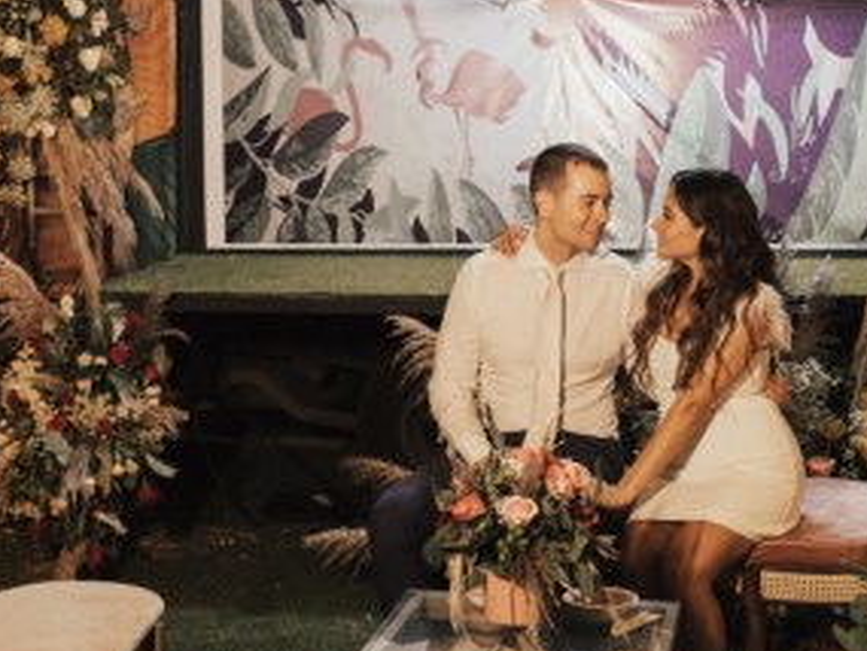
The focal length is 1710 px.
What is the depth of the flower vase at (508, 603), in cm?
407.8
